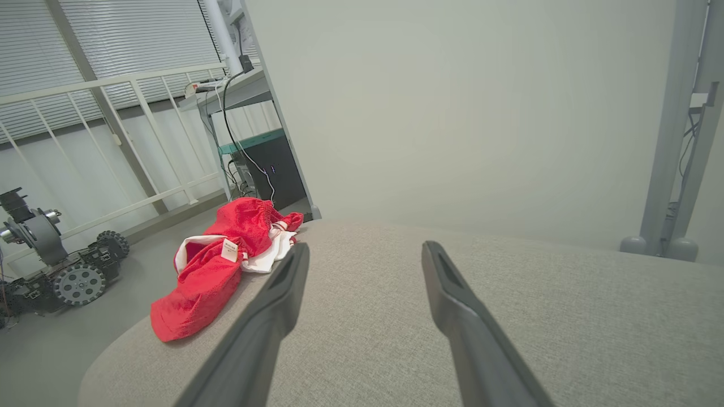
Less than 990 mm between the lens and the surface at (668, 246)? Yep.
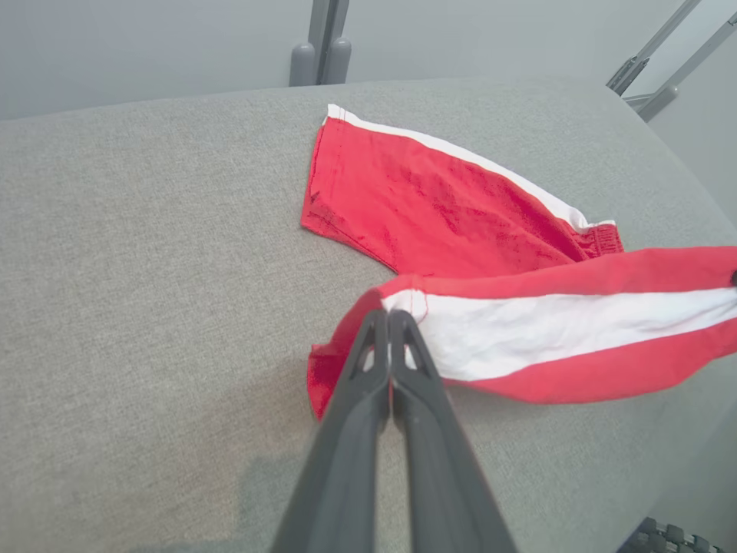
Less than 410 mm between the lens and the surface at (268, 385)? Yep.
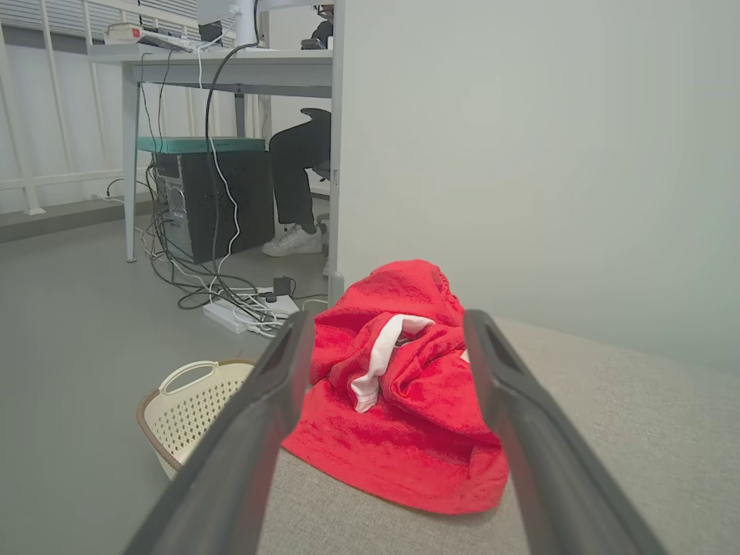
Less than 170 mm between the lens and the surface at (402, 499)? Nope.
